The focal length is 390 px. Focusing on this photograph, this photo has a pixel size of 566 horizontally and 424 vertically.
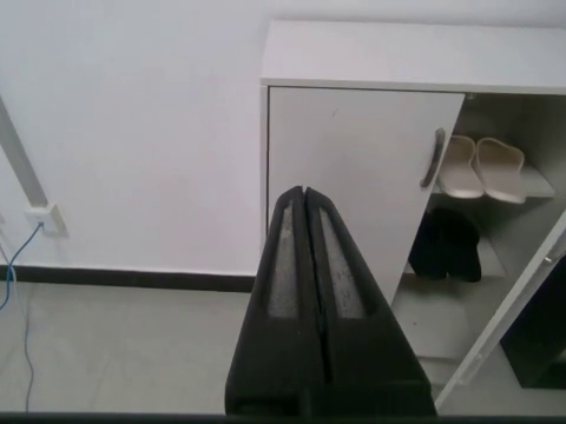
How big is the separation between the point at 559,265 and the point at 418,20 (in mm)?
619

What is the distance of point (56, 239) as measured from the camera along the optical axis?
1121 mm

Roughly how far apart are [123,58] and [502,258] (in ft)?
3.014

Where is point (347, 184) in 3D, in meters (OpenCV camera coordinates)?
(0.099, -0.043, 0.606)

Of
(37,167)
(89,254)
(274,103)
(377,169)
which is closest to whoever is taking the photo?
(274,103)

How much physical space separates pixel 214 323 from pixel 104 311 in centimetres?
34.5

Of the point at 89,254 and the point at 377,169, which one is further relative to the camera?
the point at 89,254

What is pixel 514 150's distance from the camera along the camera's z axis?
2.418ft

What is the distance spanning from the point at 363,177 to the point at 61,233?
92.5cm

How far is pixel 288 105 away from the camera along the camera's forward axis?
1.687 ft

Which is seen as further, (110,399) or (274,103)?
(110,399)

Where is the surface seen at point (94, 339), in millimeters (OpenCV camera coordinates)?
(-551, 375, 1113)

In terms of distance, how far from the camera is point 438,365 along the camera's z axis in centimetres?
102.6

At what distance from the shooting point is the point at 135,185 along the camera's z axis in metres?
0.991

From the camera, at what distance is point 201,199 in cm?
101.8

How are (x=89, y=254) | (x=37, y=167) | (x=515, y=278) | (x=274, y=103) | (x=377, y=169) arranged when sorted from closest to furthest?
1. (x=274, y=103)
2. (x=377, y=169)
3. (x=515, y=278)
4. (x=37, y=167)
5. (x=89, y=254)

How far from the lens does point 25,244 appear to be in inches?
43.92

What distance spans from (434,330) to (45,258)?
3.785 ft

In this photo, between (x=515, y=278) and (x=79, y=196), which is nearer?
(x=515, y=278)

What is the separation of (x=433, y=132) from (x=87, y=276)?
1.114 meters

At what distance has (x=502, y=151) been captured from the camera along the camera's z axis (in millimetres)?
750

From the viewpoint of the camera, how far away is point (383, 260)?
0.732m

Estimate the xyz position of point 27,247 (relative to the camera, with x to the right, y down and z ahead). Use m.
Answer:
(-0.773, 0.109, 1.145)
